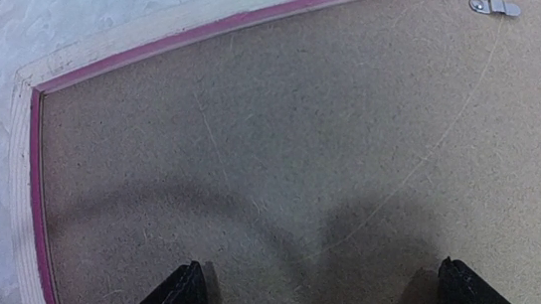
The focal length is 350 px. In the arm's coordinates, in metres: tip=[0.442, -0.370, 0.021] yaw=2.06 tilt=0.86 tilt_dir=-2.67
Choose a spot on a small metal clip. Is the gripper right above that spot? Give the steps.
Small metal clip: at (494, 6)
Spot straight below the gripper: (320, 282)
Error right in the picture ≈ 0.078 m
Error up in the picture ≈ 0.102 m
Picture right, in the arm's axes = (cos(yaw), sin(yaw)) = (cos(2.06), sin(2.06)) = (-0.470, 0.883)
Picture up, in the arm's axes = (-sin(yaw), cos(yaw)) = (-0.883, -0.470)
Move = error right × picture right + error up × picture up = 0.078 × (-0.470, 0.883) + 0.102 × (-0.883, -0.470) = (-0.127, 0.021) m
Goal = tip + move = (0.442, -0.370) + (-0.127, 0.021) = (0.315, -0.349) m
Distance to move = √((-0.127)² + 0.021²) = 0.129 m
Lined up (within 0.02 m)? 0.129 ≥ 0.02, so no
